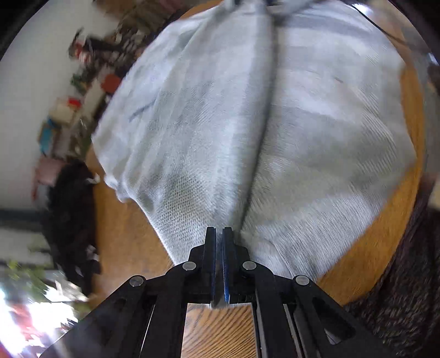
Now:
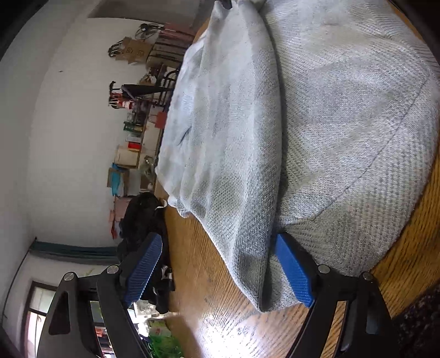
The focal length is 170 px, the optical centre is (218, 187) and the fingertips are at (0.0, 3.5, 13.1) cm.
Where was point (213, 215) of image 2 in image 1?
[166, 214]
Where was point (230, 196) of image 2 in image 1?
[186, 198]
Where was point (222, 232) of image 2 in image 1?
[174, 232]
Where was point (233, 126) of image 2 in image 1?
[203, 127]
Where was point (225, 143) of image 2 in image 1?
[190, 141]
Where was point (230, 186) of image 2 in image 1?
[187, 188]
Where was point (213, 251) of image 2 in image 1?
[152, 244]
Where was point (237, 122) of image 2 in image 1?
[209, 125]
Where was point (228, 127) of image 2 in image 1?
[196, 125]
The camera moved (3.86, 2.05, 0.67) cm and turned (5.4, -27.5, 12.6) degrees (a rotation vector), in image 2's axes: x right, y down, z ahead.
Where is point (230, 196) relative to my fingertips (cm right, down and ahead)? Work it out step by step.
Same point in image 1: (186, 198)
Lens distortion: small
Corrected for the turn = (186, 198) rotated by (-5.4, 27.5, -12.6) degrees = (274, 213)
Disparity in x = 274 - 230 = 44 px
Pixels from centre = 274 - 218 = 56 px
Depth = (focal length × move right - pixels from centre × move ahead) / disparity = (170 × 3.86 - 56 × 0.67) / 44 = (656.2 - 37.52) / 44 = 618.68 / 44 = 14.1 cm
Right of the camera = (x - centre x) × depth / focal length = (230 - 218) × 14.1 / 170 = 1.0 cm
Down from the camera = (y - centre y) × depth / focal length = (196 - 187) × 14.1 / 170 = 0.7 cm
Offset = (right, down, depth) - fingertips = (1.0, 0.7, 14.1) - (0.0, 3.5, 13.1) = (1.0, -2.8, 1.0) cm
Between the fingers? no
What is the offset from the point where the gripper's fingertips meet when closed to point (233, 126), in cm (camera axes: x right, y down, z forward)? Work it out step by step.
Same point in image 1: (203, 127)
Lens distortion: small
Corrected for the turn = (203, 127) rotated by (-5.4, 27.5, -12.6) degrees = (275, 137)
Disparity in x = 275 - 233 = 42 px
Pixels from centre = 275 - 218 = 57 px
Depth = (focal length × move right - pixels from centre × move ahead) / disparity = (170 × 3.86 - 57 × 0.67) / 42 = (656.2 - 38.19) / 42 = 618.01 / 42 = 14.7 cm
Right of the camera ≈ 1.4 cm
Down from the camera ≈ -5.5 cm
Offset = (right, down, depth) - fingertips = (1.4, -5.5, 14.7) - (0.0, 3.5, 13.1) = (1.4, -9.0, 1.6) cm
Between the fingers? no
